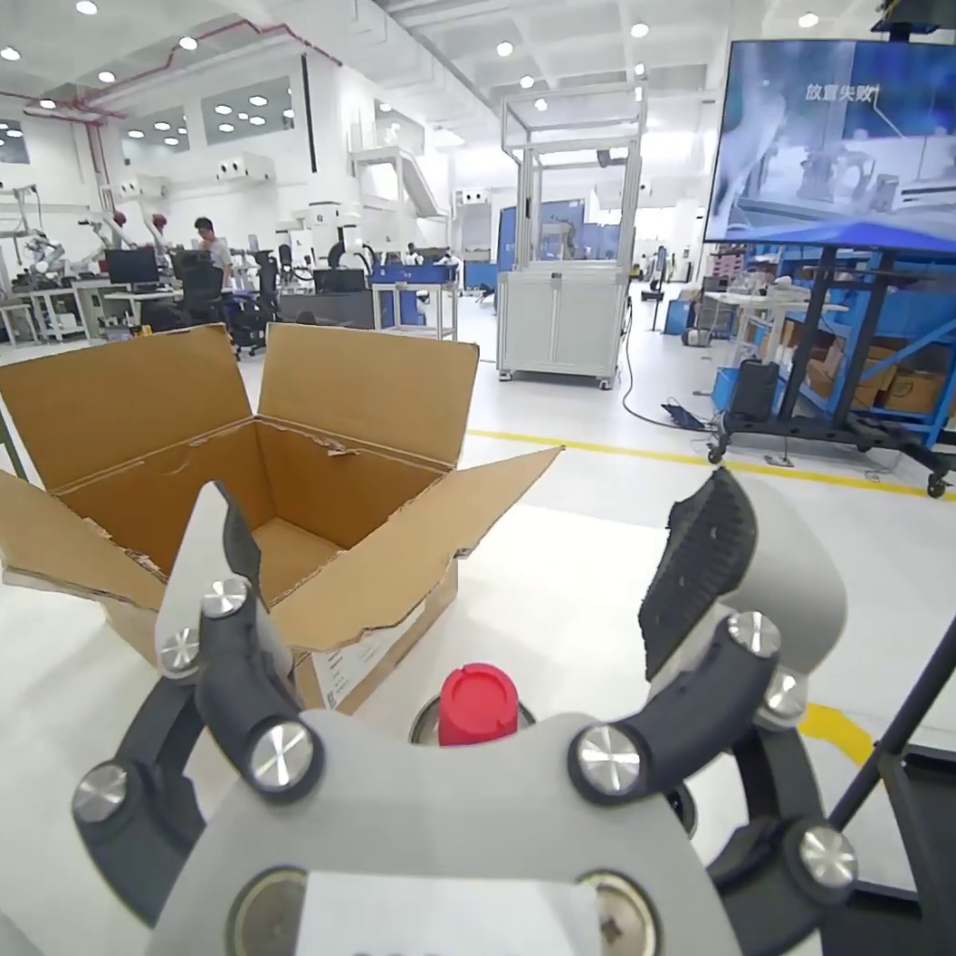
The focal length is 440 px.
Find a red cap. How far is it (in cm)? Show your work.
Pixel: (477, 698)
Edges: (440, 704), (518, 704)
Size in the image = 518 - 440 = 78 px
Physical size ≈ 3.2 cm
Distance = focal length * physical size / size in the image = 440 * 3.2 / 78 = 18.1 cm
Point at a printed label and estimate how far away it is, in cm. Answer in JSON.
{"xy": [353, 914], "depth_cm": 4.3}
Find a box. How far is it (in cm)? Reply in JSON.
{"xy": [353, 496], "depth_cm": 50.2}
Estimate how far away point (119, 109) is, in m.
5.649
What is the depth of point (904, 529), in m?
1.571
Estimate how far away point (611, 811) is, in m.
0.052
